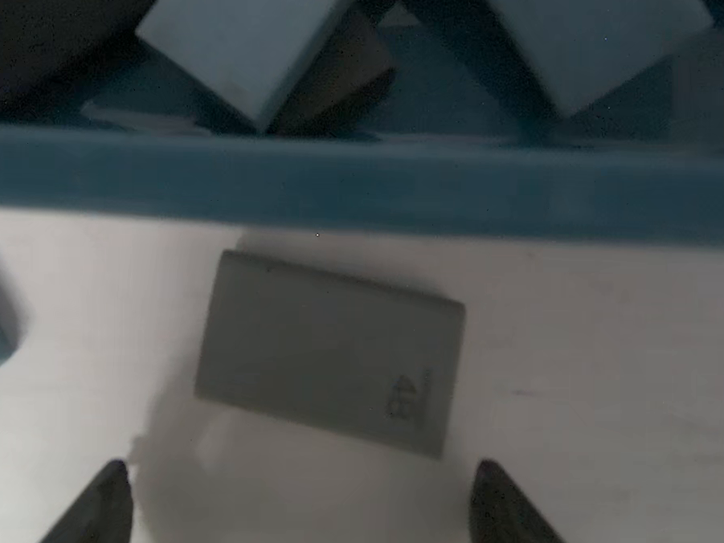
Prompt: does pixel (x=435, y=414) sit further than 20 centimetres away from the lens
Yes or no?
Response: no

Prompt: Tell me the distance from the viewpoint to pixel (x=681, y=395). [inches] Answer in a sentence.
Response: In camera coordinates, pixel (x=681, y=395) has a depth of 4.3 inches.

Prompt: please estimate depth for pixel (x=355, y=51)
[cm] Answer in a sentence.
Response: Relative to the camera, pixel (x=355, y=51) sits at a depth of 9.0 centimetres.

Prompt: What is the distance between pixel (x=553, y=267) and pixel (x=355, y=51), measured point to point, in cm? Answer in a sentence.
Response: Between pixel (x=553, y=267) and pixel (x=355, y=51), the distance is 5.2 centimetres.

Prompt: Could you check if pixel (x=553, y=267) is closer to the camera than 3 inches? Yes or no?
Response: no

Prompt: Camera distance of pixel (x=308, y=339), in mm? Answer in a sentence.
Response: Looking through the camera, pixel (x=308, y=339) is about 96 millimetres away.

